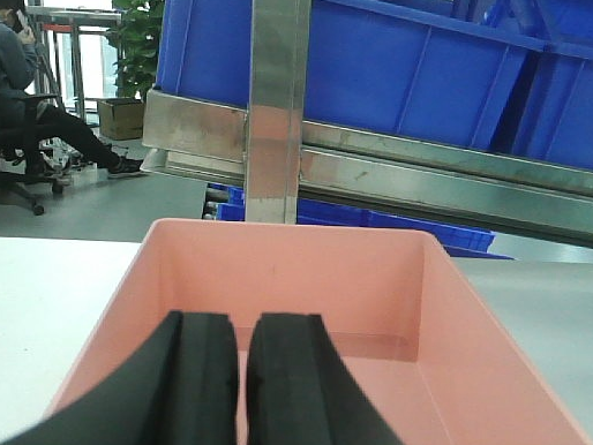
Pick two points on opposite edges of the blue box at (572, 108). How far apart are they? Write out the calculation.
Actual size ≈ 14.7 cm
Endpoints: (563, 164), (584, 46)
Apparent size = √((584 - 563)² + (164 - 46)²) = 120 px
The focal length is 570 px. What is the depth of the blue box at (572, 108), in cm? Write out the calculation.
Distance from the camera = focal length × actual size / apparent size = 570 × 14.7 / 120 = 69.8 cm
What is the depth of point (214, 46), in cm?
69.9
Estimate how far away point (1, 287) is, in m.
0.567
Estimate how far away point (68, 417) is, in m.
0.075
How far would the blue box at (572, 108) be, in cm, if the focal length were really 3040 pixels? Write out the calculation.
Distance from the camera = focal length × actual size / apparent size = 3040 × 14.7 / 120 = 372.4 cm
